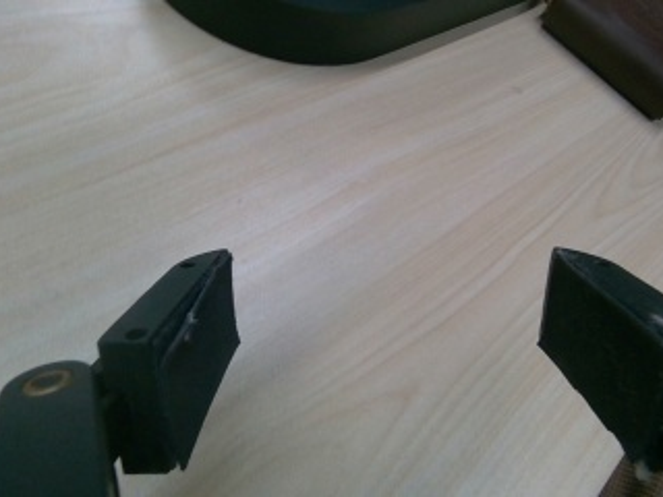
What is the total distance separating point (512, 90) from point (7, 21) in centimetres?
23.6

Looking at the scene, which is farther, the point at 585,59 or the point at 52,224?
the point at 585,59

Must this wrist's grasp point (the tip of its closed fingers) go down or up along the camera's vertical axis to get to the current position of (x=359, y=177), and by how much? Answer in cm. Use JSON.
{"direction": "up", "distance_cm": 3.8}

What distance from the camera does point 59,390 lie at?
2.50 inches

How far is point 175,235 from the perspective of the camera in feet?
0.51

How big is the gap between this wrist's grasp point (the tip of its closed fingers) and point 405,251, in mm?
69

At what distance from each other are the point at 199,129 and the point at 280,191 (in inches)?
1.58

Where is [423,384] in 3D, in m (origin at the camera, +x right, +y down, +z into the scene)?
(0.033, 0.048, 0.158)

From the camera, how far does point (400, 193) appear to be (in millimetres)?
192

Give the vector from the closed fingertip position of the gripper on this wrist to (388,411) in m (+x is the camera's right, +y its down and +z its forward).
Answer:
(0.006, 0.047, 0.037)

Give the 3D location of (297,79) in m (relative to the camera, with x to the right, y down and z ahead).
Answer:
(-0.015, -0.076, 0.203)

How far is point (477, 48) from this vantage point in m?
0.25

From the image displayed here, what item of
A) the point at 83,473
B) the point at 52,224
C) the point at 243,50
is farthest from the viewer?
the point at 243,50

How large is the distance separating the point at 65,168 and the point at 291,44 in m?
0.10

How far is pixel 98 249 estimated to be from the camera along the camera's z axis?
0.15 metres

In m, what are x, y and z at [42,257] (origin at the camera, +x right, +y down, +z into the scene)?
(-0.089, 0.003, 0.141)

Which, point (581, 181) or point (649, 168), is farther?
point (649, 168)

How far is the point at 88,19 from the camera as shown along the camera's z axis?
18.5 cm

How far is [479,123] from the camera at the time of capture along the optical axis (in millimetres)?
226

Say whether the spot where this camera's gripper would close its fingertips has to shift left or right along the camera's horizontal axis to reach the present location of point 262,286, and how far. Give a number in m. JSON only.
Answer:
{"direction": "left", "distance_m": 0.037}

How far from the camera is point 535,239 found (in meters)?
0.20

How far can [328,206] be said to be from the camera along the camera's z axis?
179mm

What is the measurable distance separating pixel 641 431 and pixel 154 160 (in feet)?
0.53

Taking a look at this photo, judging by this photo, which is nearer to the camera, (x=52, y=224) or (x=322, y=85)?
(x=52, y=224)

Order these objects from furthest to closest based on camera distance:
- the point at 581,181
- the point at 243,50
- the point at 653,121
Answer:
the point at 653,121 → the point at 581,181 → the point at 243,50

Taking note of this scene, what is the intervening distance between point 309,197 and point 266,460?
0.10 meters

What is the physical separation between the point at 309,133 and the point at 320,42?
4.3cm
